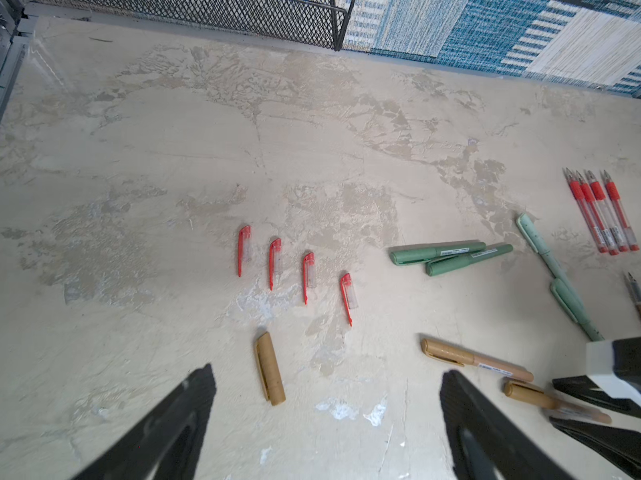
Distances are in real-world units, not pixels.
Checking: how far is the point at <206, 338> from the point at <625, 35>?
84.8 cm
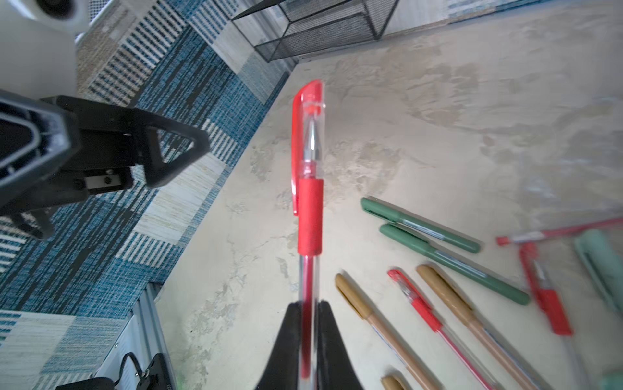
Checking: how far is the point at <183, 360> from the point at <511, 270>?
49.8 cm
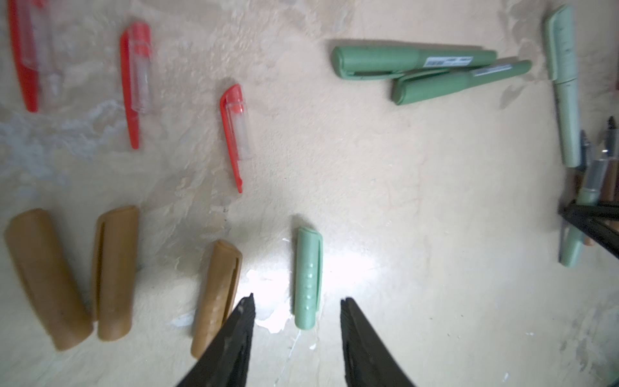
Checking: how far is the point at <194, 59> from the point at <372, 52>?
9.9 cm
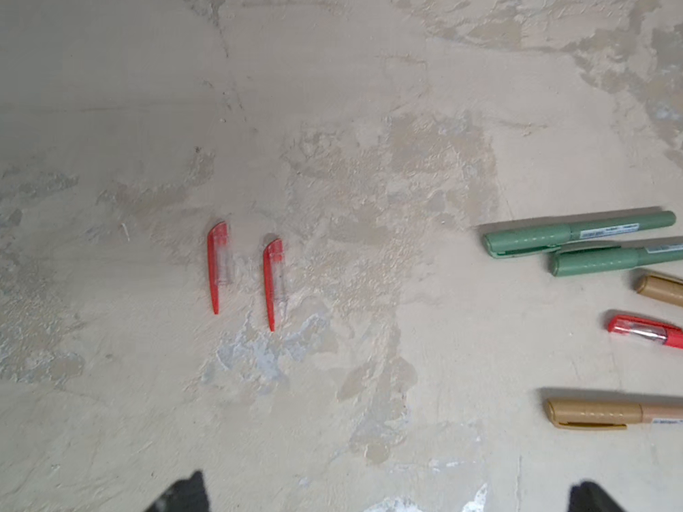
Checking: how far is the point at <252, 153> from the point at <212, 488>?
18.8 cm
